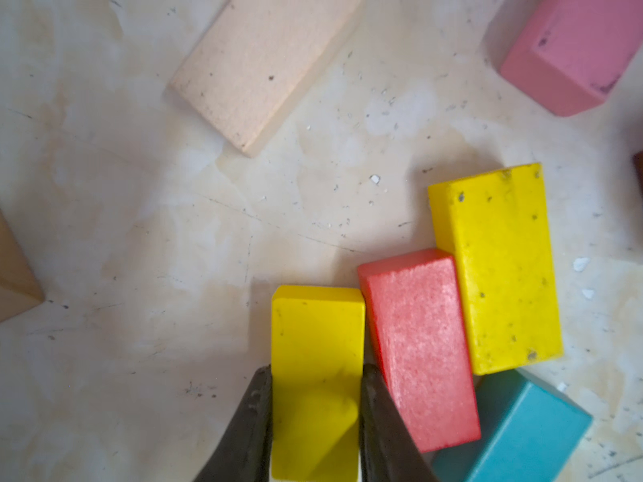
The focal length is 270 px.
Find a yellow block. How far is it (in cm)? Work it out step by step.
Pixel: (318, 334)
Edges: (272, 383), (360, 385)
Size in pixels = √((360 - 272)² + (385 - 383)²) = 88 px
True size ≈ 2.8 cm
Depth = focal length × true size / size in pixels = 270 × 2.8 / 88 = 8.6 cm
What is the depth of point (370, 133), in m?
0.095
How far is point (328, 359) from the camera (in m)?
0.085
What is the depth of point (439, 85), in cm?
9.4
